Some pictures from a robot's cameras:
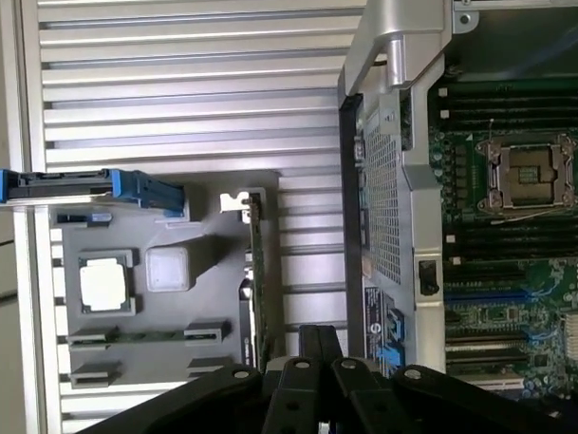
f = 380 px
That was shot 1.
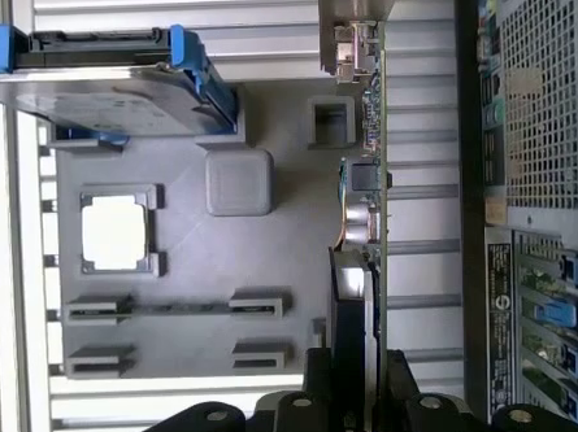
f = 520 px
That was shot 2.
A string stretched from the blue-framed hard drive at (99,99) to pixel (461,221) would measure 23.4 cm.
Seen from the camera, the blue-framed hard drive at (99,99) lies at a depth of 25.2 cm.
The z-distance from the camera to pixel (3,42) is 20.8 cm.
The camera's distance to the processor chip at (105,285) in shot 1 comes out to 35.8 cm.
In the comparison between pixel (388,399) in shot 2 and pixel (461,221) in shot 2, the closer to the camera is pixel (388,399) in shot 2.
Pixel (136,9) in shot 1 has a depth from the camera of 37.8 cm.
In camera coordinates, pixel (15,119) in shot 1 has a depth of 37.6 cm.
